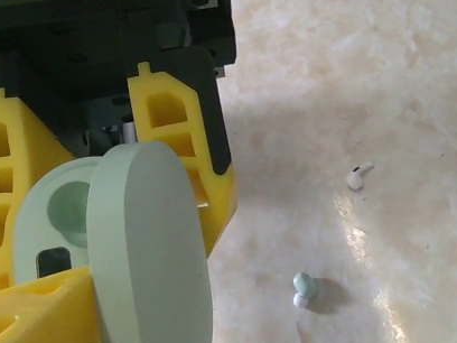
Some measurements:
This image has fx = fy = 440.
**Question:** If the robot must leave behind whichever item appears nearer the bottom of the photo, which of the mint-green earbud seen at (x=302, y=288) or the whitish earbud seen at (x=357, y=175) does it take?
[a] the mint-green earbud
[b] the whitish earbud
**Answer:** b

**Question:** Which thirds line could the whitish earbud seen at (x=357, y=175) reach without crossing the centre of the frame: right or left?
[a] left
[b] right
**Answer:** b

